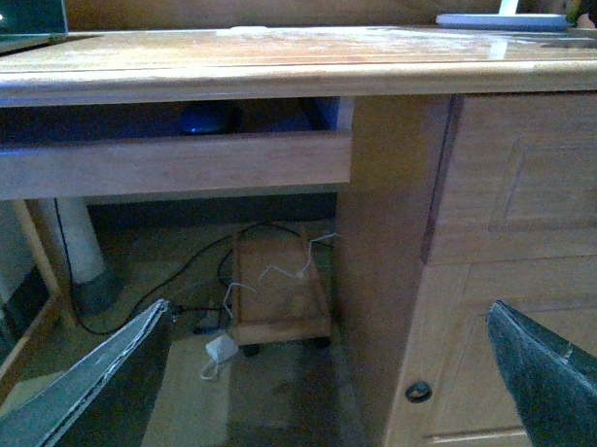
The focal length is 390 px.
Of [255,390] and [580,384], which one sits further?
[255,390]

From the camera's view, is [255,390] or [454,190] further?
[255,390]

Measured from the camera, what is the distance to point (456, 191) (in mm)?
408

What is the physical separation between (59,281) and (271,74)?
0.948 m

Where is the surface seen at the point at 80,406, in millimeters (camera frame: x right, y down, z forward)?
(-37, 31, 64)

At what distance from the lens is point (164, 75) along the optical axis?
0.318 meters

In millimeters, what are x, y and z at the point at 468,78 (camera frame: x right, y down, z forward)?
(148, -127, 339)

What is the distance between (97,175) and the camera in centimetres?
34.2

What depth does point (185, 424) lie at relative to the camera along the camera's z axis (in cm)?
83.0

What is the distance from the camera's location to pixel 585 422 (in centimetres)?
7.1

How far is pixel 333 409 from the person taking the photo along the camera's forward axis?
85.3 centimetres

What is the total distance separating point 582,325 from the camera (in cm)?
53.2

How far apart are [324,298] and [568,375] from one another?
0.975 m

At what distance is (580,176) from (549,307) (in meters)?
0.191

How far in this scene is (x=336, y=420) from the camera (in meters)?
0.833

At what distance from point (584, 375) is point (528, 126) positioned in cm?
36.7
